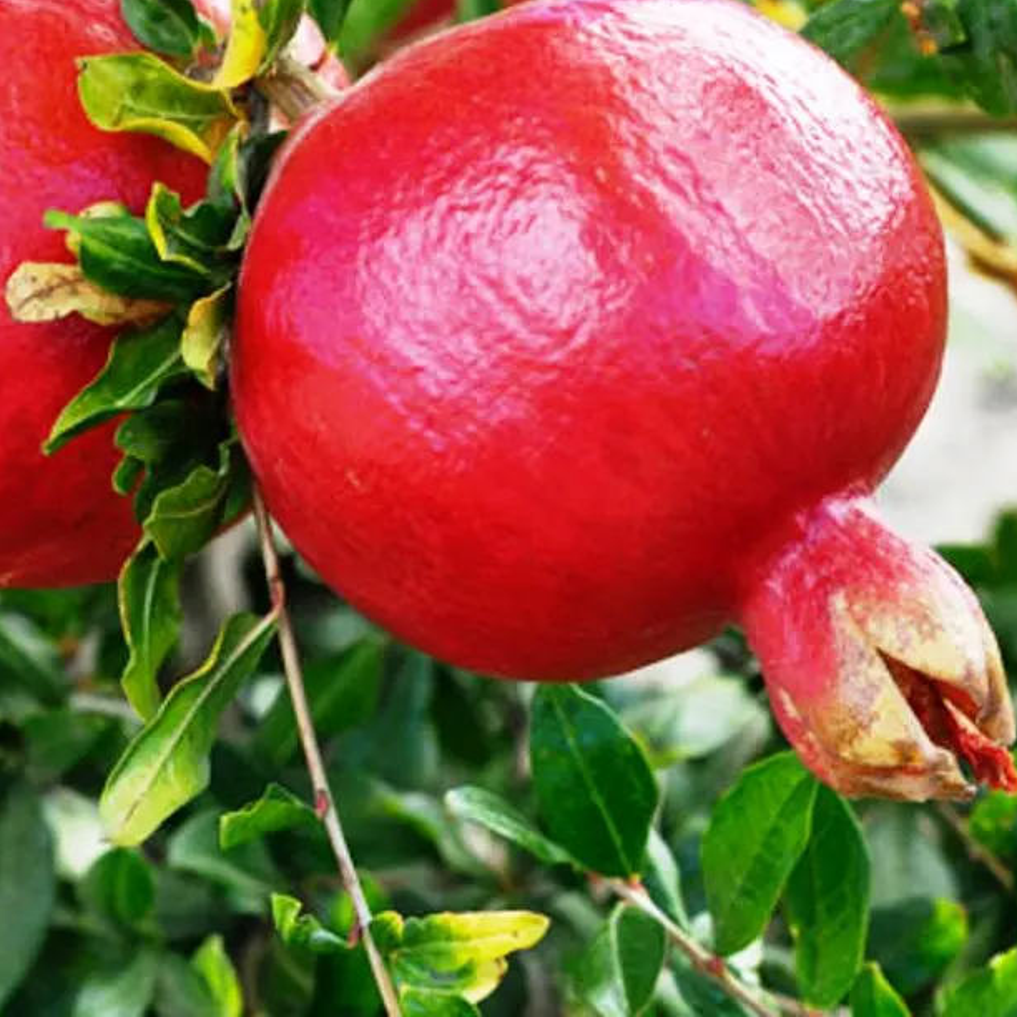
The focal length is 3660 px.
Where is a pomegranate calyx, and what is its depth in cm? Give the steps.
Position in the image: (878, 662)
Endpoints: (791, 529), (971, 795)
Span in pixels = sqrt((971 - 791)^2 + (795 - 529)^2) = 321 px
Physical span: about 3.8 cm
Depth = focal length * physical span / span in pixels = 3660 * 3.8 / 321 = 43.3 cm
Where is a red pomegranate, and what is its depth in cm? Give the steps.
Position in the image: (619, 369)
Endpoints: (353, 90), (1011, 781)
Span in pixels = sqrt((1011 - 353)^2 + (781 - 90)^2) = 954 px
Physical span: about 11.3 cm
Depth = focal length * physical span / span in pixels = 3660 * 11.3 / 954 = 43.4 cm
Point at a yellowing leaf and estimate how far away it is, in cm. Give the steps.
Position in the image: (73, 298)
Endpoints: (5, 286), (168, 314)
Span in pixels = sqrt((168 - 5)^2 + (314 - 286)^2) = 165 px
Physical span: about 2.1 cm
Depth = focal length * physical span / span in pixels = 3660 * 2.1 / 165 = 46.6 cm
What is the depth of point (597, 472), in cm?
42.5
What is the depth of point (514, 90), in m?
0.44
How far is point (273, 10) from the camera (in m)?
0.46
